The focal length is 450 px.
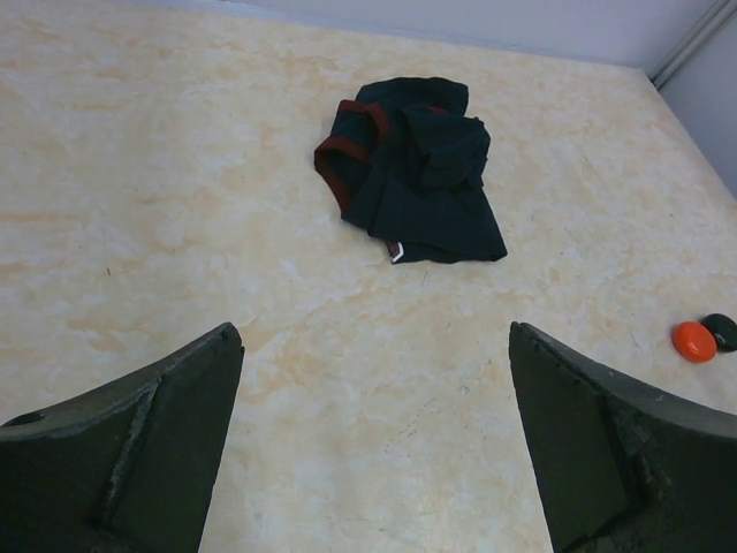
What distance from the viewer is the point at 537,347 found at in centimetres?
12.4

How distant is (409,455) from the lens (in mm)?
380

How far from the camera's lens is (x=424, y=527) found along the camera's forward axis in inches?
14.00

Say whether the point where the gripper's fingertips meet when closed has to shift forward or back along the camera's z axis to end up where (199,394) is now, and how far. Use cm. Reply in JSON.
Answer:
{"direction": "back", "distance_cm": 3.6}

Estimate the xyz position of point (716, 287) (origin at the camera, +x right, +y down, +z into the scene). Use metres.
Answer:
(0.462, 0.014, 0.600)

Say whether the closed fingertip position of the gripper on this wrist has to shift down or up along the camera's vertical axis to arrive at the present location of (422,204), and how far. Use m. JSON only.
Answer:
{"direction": "up", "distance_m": 0.094}

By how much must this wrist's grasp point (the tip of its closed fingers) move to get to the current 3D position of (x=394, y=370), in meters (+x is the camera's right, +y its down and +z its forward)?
(0.017, 0.066, 0.265)

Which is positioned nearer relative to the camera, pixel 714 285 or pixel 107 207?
pixel 107 207

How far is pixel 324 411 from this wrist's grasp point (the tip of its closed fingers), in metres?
0.251

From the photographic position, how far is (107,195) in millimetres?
421

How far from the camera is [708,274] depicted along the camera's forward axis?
60.8 centimetres

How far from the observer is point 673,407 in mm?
80

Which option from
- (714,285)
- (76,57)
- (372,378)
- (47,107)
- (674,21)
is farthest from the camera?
(674,21)

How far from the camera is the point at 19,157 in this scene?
0.414 m

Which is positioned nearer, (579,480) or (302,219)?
(579,480)

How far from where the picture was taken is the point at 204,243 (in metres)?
0.423

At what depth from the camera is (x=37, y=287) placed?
36.3 centimetres

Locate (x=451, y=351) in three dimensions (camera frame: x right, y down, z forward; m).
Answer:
(0.076, 0.073, 0.440)

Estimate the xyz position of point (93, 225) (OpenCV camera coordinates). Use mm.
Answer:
(-253, -47, 402)

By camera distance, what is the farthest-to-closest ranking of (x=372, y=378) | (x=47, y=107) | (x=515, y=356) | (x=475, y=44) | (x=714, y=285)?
1. (x=475, y=44)
2. (x=714, y=285)
3. (x=47, y=107)
4. (x=372, y=378)
5. (x=515, y=356)

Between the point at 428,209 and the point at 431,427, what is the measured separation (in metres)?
0.214

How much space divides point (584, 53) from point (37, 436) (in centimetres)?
95.8

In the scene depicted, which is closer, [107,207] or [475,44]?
[107,207]

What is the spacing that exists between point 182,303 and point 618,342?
461 mm

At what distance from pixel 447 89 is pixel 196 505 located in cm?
51.5

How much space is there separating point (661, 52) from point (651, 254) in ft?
1.621

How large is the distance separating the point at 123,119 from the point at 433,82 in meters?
0.343
